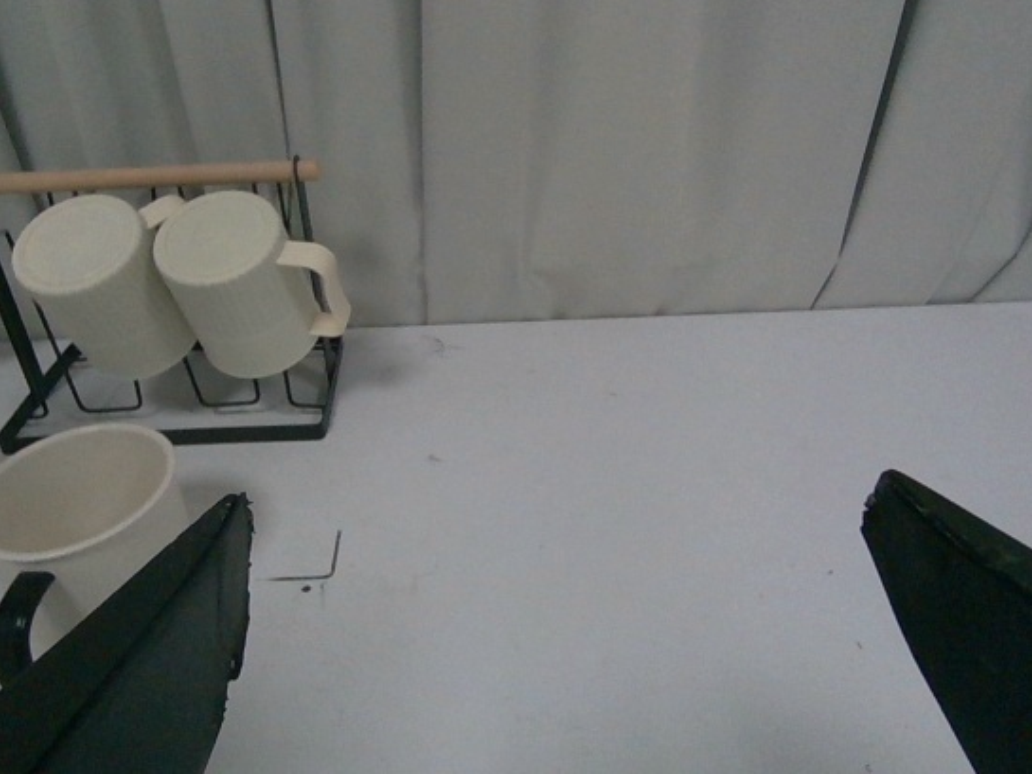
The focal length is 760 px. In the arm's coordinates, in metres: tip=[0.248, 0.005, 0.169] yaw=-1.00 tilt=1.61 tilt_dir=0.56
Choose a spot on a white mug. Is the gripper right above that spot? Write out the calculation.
White mug: pixel (84, 504)
Going straight down, the gripper lands: below the picture
Error right in the picture ≈ -0.219 m
Error up in the picture ≈ 0.236 m
Picture right, in the arm's axes = (cos(yaw), sin(yaw)) = (cos(-1.00), sin(-1.00)) = (0.540, -0.841)
Picture up, in the arm's axes = (-sin(yaw), cos(yaw)) = (0.841, 0.540)
Move = error right × picture right + error up × picture up = -0.219 × (0.540, -0.841) + 0.236 × (0.841, 0.540) = (0.080, 0.312) m
Target = tip + move = (0.248, 0.005) + (0.080, 0.312) = (0.328, 0.317) m
Distance to move = √(0.080² + 0.312²) = 0.322 m
Lined up (within 0.02 m)? 0.322 ≥ 0.02, so no
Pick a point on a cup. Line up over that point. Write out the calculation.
Cup: pixel (228, 262)
Going straight down, the gripper lands: below the picture
Error right in the picture ≈ -0.143 m
Error up in the picture ≈ 0.310 m
Picture right, in the arm's axes = (cos(yaw), sin(yaw)) = (cos(-1.00), sin(-1.00)) = (0.540, -0.841)
Picture up, in the arm's axes = (-sin(yaw), cos(yaw)) = (0.841, 0.540)
Move = error right × picture right + error up × picture up = -0.143 × (0.540, -0.841) + 0.310 × (0.841, 0.540) = (0.183, 0.288) m
Target = tip + move = (0.248, 0.005) + (0.183, 0.288) = (0.431, 0.293) m
Distance to move = √(0.183² + 0.288²) = 0.341 m
Already lined up (within 0.02 m)? 0.341 ≥ 0.02, so no
